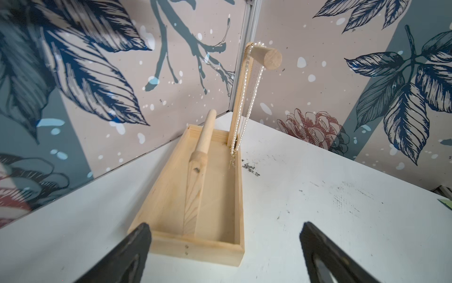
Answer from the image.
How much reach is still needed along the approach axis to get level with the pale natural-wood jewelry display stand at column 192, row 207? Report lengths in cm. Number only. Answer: 6.7
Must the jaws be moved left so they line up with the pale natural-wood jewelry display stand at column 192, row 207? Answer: Yep.
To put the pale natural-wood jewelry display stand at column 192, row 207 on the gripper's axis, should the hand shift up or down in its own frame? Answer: down
